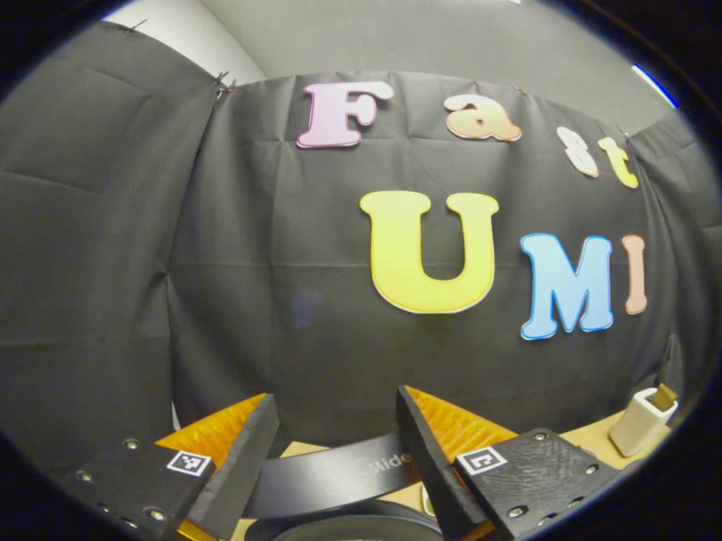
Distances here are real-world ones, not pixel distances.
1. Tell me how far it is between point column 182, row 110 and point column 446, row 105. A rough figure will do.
Roughly 88 cm in a straight line.
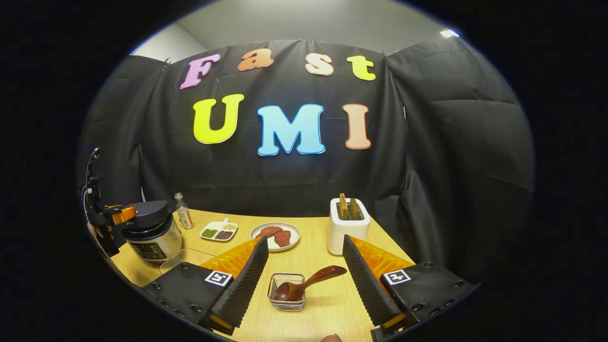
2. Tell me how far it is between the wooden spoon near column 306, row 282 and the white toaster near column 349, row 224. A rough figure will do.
Roughly 23 cm in a straight line.
